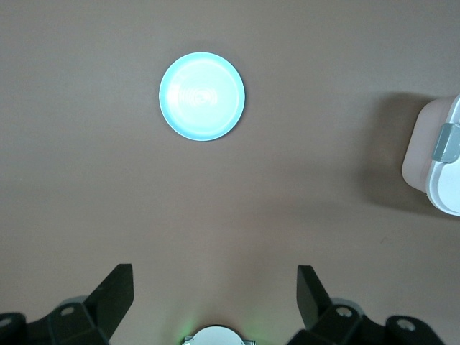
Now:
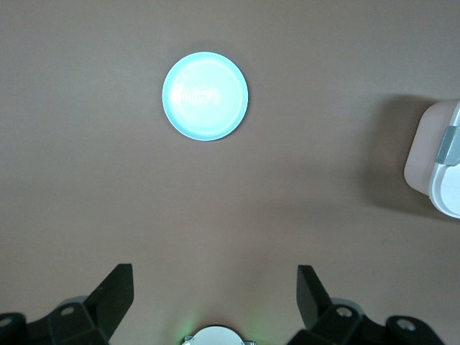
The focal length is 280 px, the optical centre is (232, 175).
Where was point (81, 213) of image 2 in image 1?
[80, 215]
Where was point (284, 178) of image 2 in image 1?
[282, 177]
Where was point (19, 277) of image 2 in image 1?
[19, 278]
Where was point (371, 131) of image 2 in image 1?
[368, 130]
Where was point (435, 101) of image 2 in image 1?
[431, 99]
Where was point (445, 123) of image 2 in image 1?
[441, 121]
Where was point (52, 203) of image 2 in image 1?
[51, 204]
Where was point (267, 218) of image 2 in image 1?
[266, 217]
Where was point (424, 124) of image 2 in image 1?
[421, 122]
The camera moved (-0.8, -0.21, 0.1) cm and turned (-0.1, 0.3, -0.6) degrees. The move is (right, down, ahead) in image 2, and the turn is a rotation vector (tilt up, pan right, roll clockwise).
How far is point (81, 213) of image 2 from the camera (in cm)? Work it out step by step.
Same point in image 1: (80, 215)
Lens distortion: small
Corrected for the turn = (80, 215) rotated by (0.1, -0.3, 0.6) degrees = (78, 213)
Disparity in x = 78 - 81 = -3 px, too small to triangulate
Depth ≈ 67.5 cm
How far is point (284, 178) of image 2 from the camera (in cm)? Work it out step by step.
Same point in image 1: (282, 177)
Lens distortion: small
Corrected for the turn = (282, 177) rotated by (0.1, -0.3, 0.6) degrees = (280, 177)
Disparity in x = 280 - 284 = -4 px, too small to triangulate
Depth ≈ 64.2 cm
